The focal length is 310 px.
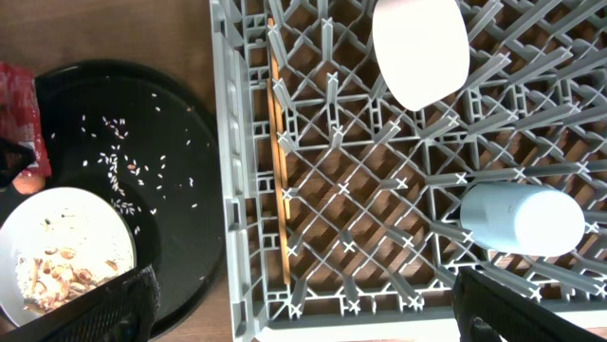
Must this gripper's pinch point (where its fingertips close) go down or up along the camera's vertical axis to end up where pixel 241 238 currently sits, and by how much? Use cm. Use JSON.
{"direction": "down", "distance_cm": 3.1}

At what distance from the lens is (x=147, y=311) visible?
0.295 feet

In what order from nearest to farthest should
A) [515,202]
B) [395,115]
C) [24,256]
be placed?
[515,202] → [395,115] → [24,256]

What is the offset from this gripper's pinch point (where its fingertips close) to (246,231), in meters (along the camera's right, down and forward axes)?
(-0.053, 0.024, 0.204)

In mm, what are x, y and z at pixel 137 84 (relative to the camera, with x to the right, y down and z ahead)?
(-215, -113, 403)

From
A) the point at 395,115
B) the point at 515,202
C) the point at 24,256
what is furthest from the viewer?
the point at 24,256

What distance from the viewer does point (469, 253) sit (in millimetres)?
343

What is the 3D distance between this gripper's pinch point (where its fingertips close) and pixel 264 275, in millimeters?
290

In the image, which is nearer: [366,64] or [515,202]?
[515,202]

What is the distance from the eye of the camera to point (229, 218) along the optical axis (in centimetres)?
28.6

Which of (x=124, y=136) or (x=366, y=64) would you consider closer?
(x=366, y=64)

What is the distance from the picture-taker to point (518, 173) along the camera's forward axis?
279mm

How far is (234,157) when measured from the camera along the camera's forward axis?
0.30 m

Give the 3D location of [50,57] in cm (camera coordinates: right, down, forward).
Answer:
(-34.6, -15.6, 42.2)

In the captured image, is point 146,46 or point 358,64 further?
point 146,46

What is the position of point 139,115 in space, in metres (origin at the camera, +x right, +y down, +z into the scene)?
(-0.210, -0.071, 0.400)

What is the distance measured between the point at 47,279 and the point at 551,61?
614 millimetres

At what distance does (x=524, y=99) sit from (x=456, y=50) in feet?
0.44

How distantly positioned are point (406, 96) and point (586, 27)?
261mm

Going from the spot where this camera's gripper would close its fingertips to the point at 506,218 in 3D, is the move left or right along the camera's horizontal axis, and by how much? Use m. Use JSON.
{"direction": "right", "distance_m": 0.184}

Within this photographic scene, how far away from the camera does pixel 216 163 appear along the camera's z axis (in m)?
0.39

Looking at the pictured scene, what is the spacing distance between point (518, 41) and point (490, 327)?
16.06 inches

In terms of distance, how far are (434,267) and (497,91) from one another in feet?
0.72

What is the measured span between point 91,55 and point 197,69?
154 millimetres

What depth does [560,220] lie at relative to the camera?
0.833 ft

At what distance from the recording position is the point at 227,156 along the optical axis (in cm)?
28.7

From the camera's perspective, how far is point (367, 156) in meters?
0.37
